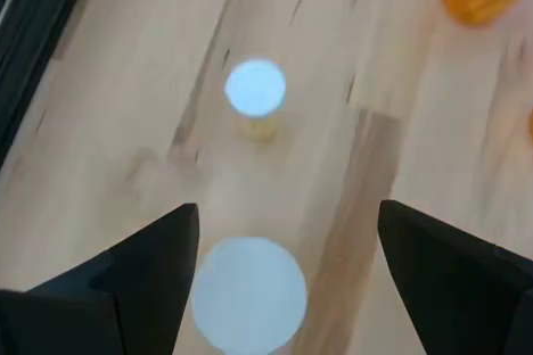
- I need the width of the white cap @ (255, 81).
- around 2.7 cm
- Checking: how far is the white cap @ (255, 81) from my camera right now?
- around 16.4 cm
